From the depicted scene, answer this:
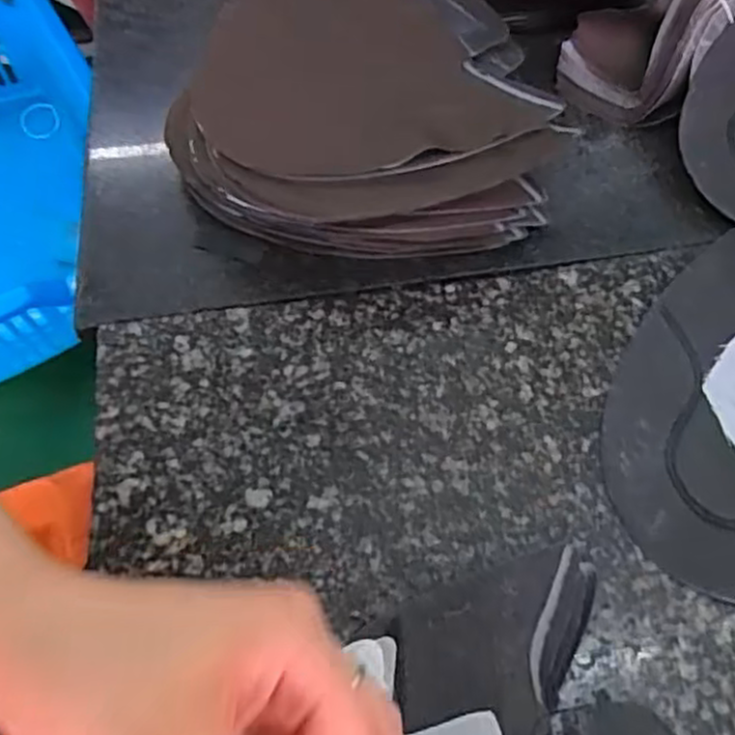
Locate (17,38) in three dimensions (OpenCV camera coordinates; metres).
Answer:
(-0.510, -0.490, 1.061)

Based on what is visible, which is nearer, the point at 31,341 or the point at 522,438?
the point at 522,438

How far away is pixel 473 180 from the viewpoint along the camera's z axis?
355 millimetres

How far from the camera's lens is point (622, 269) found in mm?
391

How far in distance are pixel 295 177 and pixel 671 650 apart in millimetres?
269

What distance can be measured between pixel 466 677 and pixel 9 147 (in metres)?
1.079

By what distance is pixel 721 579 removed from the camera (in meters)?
0.328

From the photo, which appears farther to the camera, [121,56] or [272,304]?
[121,56]

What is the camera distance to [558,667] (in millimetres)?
304

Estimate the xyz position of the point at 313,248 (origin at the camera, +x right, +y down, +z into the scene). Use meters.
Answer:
(-0.027, -0.066, 0.387)

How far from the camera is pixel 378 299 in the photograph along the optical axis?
0.380 meters

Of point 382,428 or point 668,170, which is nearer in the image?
point 382,428

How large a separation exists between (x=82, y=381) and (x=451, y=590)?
0.747 m

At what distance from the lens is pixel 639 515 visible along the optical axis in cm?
33.7

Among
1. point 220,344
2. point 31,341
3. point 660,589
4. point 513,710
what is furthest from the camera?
point 31,341

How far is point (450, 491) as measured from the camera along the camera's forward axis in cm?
34.3

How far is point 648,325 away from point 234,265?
0.222 meters

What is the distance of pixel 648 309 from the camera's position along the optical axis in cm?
37.9

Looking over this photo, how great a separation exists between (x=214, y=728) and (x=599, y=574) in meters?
0.184

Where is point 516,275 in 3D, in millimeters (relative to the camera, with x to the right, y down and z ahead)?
(82, -52, 389)

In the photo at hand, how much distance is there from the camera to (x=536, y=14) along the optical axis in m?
0.446

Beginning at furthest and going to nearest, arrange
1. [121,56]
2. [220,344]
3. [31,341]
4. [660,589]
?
[31,341], [121,56], [220,344], [660,589]

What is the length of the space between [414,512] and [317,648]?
4.63 inches
